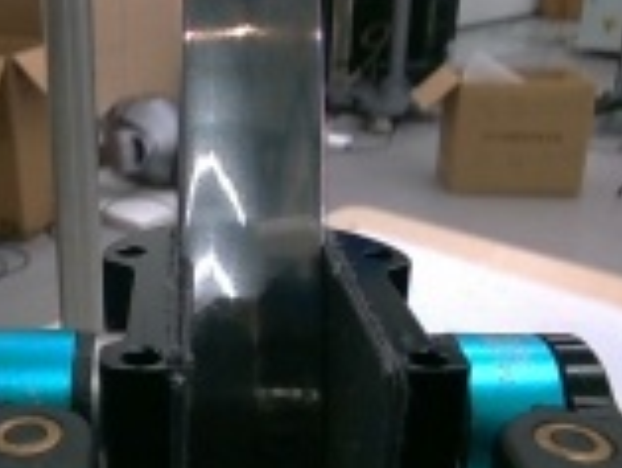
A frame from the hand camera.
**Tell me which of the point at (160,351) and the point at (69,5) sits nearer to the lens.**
The point at (160,351).

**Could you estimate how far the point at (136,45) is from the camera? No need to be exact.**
3152 mm.

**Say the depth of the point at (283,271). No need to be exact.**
94 mm.

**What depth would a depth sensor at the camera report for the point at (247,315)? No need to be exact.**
92 mm.

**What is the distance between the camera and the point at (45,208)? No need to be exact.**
2370 mm.

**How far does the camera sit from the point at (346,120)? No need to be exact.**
3778 mm.

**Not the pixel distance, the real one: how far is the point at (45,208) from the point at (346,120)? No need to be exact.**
1716 mm.

